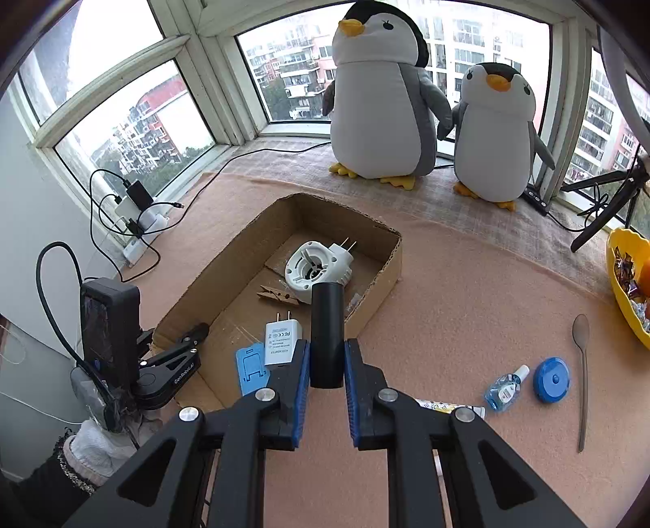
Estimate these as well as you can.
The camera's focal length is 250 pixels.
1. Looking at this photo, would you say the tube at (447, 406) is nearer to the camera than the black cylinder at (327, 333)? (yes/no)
no
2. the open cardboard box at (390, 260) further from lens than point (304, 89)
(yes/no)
no
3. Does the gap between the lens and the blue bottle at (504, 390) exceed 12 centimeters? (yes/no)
yes
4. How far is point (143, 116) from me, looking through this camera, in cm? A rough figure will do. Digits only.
38
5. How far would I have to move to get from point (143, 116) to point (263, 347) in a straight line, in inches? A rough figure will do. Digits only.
24
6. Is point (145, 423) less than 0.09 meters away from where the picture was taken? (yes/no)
no
